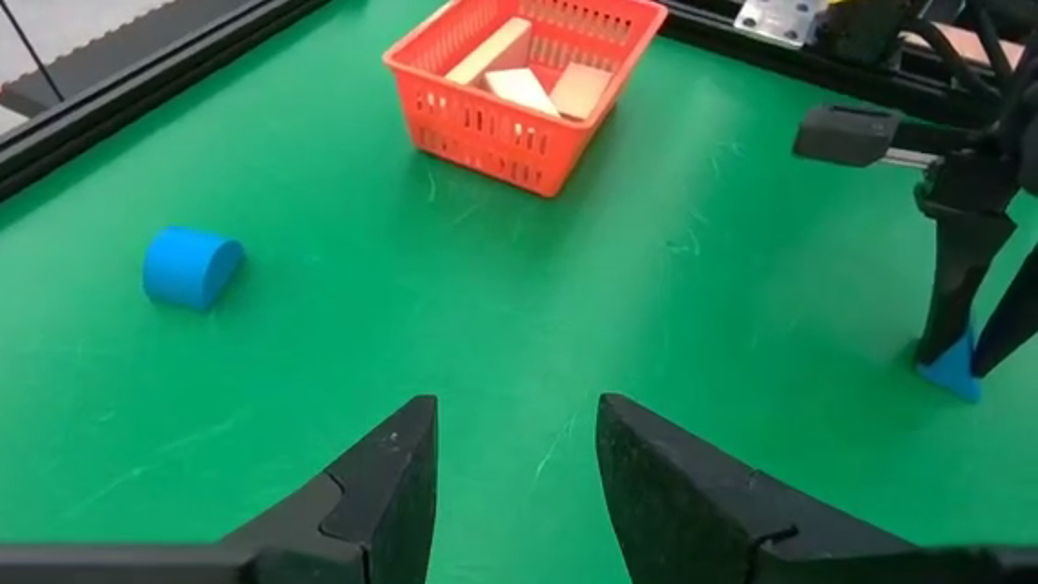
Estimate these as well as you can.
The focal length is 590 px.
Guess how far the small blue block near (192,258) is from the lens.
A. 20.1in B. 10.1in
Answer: B
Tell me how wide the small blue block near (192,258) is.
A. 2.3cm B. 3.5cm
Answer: B
